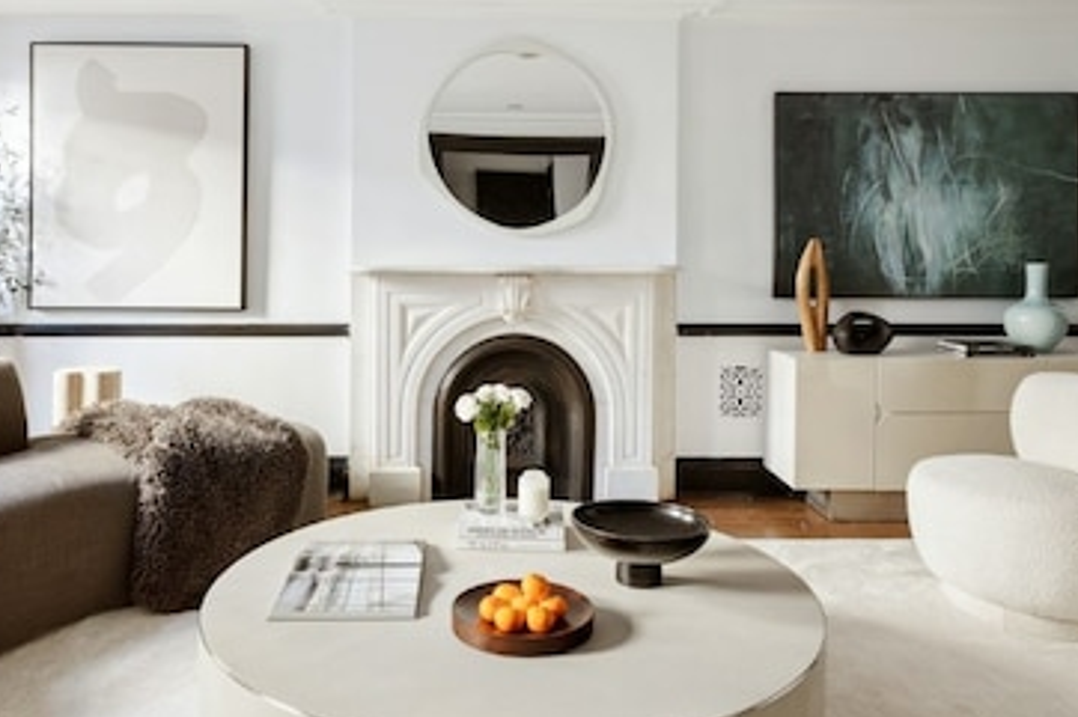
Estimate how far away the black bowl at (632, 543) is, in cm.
224.6
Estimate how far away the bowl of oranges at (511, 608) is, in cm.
189.6
